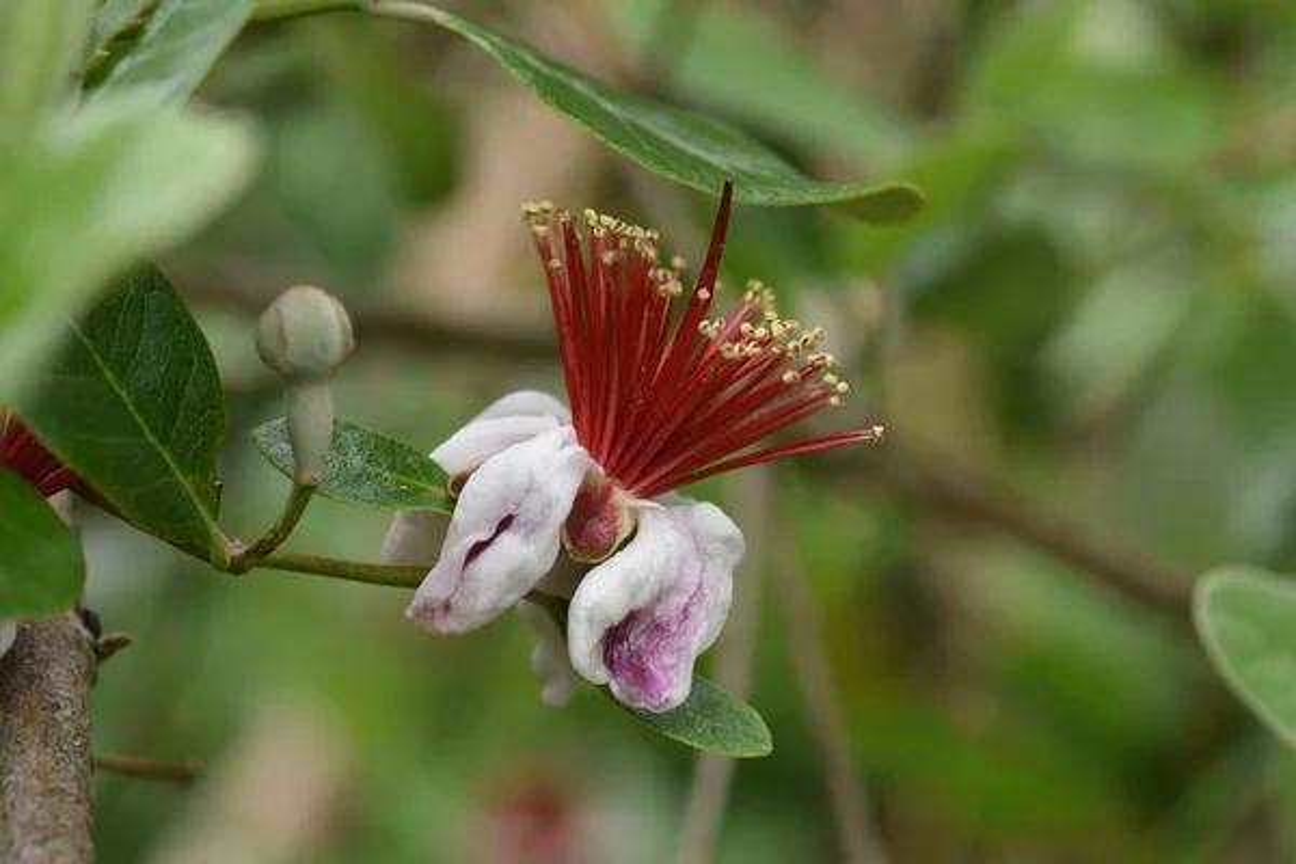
Input: The pair of white petals at (521, 551) and the red stamen at (679, 363): distance, in mm? Format: JSON
Output: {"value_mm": 25}
Input: The pair of white petals at (521, 551) is how far from the camera, in mm? Format: JSON
Output: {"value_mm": 199}
Input: How far into the scene is the surface at (646, 577), counting from the camera, in mm? Format: JSON
Output: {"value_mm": 201}
